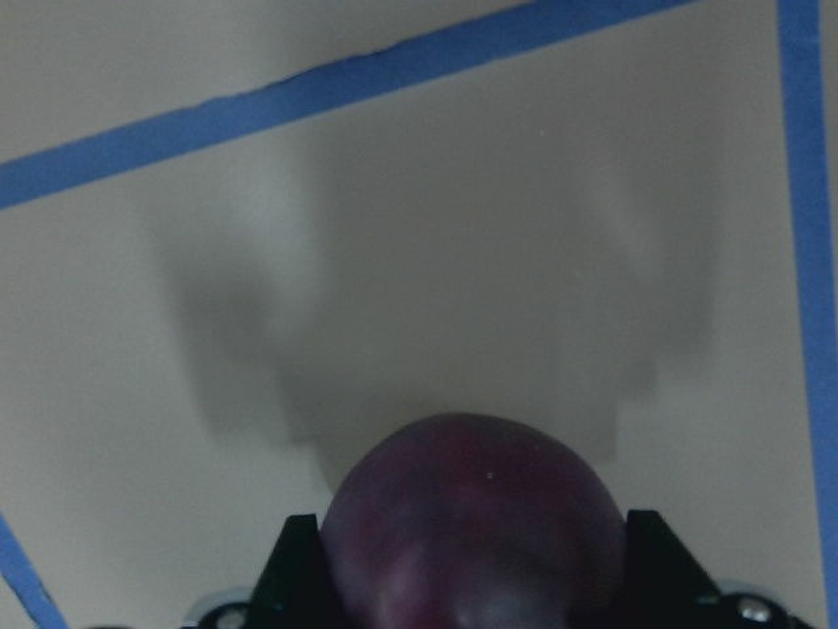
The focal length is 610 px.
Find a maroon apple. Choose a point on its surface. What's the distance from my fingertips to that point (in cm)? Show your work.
Where the fingertips would meet: at (469, 534), depth: about 16.0 cm
Maroon apple: at (473, 523), depth: about 12.4 cm
Ahead = object depth - fingertip depth = 12.4 - 16.0 = -3.6 cm
Right of the fingertips: about -0.2 cm
Down from the fingertips: about -1.5 cm
Straight-line distance = sqrt(ahead^2 + right^2 + down^2) = sqrt((-3.6)^2 + (-0.2)^2 + (-1.5)^2) = 3.9 cm
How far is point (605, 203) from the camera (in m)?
0.149
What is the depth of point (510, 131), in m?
0.143
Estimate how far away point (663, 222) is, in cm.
15.1
